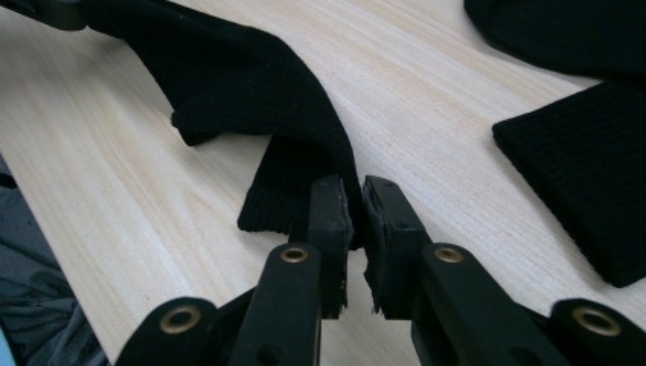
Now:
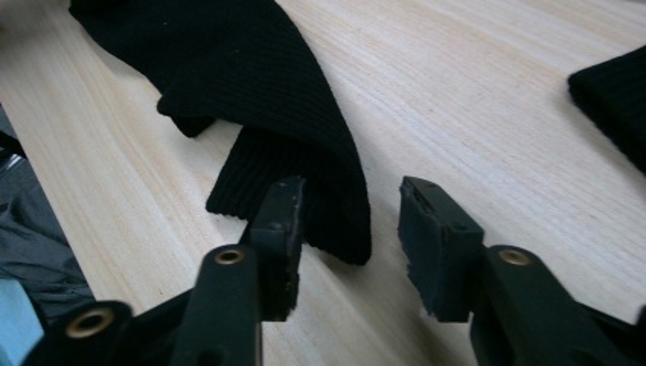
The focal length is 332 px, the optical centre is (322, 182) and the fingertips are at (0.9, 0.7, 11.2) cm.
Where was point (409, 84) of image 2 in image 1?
[372, 122]
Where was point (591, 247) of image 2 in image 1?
[507, 258]
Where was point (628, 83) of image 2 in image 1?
[533, 133]
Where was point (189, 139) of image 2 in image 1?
[181, 158]
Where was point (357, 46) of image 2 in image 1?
[330, 87]
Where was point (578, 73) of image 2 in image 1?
[500, 123]
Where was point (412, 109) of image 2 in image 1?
[374, 143]
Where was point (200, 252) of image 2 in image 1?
[186, 262]
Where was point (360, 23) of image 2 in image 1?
[333, 68]
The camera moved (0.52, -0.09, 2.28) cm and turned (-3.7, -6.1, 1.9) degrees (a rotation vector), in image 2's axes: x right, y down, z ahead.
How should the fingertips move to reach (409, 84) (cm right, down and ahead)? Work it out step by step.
Same point in image 1: (372, 122)
Lens distortion: small
With the camera's turn undone = (372, 122) rotated by (3.7, 6.1, -1.9) degrees = (407, 96)
Shift in y = 96 − 84 = 12 px
Pixels from centre = 96 − 182 = -86 px
Depth = (focal length × move down − pixels from centre × move ahead) ÷ shift = (332 × (-0.09) − (-86) × 2.28) ÷ 12 = (-29.88 − (-196.08)) ÷ 12 = 166.2 ÷ 12 = 13.8 cm
Right of the camera = (x − centre x) × depth ÷ focal length = (409 − 322) × 13.8 ÷ 332 = 3.6 cm
Down from the camera = (y − centre y) × depth ÷ focal length = (84 − 182) × 13.8 ÷ 332 = -4.1 cm
Offset = (right, down, depth) − fingertips = (3.6, -4.1, 13.8) − (0.9, 0.7, 11.2) = (2.7, -4.8, 2.6) cm
Between the fingers? no
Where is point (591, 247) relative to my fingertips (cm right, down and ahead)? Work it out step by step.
Same point in image 1: (507, 258)
Lens distortion: small
With the camera's turn undone = (507, 258) rotated by (3.7, 6.1, -1.9) degrees = (556, 233)
Shift in x = 556 − 591 = -35 px
Pixels from centre = 556 − 322 = 234 px
Depth = (focal length × move right − pixels from centre × move ahead) ÷ shift = (332 × 0.52 − 234 × 2.28) ÷ (-35) = (172.64 − 533.52) ÷ (-35) = -360.88 ÷ (-35) = 10.3 cm
Right of the camera = (x − centre x) × depth ÷ focal length = (591 − 322) × 10.3 ÷ 332 = 8.3 cm
Down from the camera = (y − centre y) × depth ÷ focal length = (247 − 182) × 10.3 ÷ 332 = 2.0 cm
Offset = (right, down, depth) − fingertips = (8.3, 2.0, 10.3) − (0.9, 0.7, 11.2) = (7.4, 1.3, -0.9) cm
Between the fingers? no
